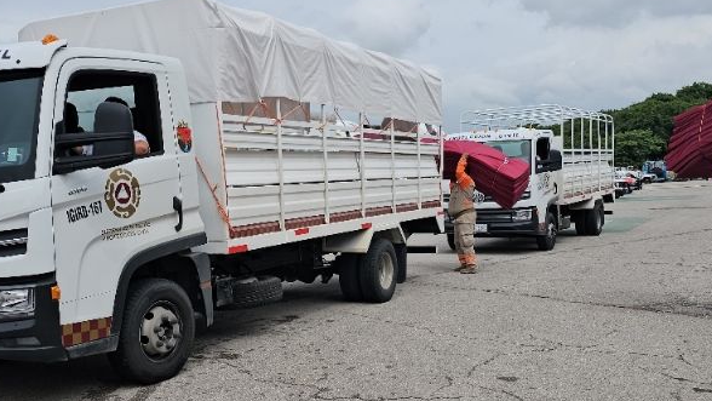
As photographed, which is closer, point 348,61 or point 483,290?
point 348,61

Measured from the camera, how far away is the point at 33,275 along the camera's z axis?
4894mm

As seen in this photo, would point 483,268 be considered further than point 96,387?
Yes

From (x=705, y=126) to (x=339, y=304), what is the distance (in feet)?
13.8

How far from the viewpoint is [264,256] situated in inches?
297

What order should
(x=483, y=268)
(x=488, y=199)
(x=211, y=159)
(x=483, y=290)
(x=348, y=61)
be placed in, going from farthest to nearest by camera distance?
(x=488, y=199), (x=483, y=268), (x=483, y=290), (x=348, y=61), (x=211, y=159)

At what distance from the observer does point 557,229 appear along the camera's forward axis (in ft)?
53.8

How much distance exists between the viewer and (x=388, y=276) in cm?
973

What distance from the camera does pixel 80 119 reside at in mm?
5497

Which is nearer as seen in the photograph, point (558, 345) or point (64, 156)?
point (64, 156)

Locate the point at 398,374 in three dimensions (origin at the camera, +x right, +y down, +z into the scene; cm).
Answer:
(32, 129, 611)

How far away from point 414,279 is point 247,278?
188 inches

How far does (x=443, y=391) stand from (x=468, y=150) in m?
7.88

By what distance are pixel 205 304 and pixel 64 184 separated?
174cm

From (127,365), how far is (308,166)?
9.72 ft

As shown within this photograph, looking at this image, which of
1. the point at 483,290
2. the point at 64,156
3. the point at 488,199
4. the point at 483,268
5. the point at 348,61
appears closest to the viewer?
the point at 64,156

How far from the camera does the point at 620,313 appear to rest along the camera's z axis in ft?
28.4

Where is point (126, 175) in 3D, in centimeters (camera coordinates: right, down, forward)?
(-157, -18, 559)

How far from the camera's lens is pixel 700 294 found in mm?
9718

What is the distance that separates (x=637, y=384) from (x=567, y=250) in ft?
32.9

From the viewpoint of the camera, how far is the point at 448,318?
27.8 ft

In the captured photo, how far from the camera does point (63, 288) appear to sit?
5.03 metres

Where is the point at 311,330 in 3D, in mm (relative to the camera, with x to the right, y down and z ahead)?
(-427, 1250, 7922)
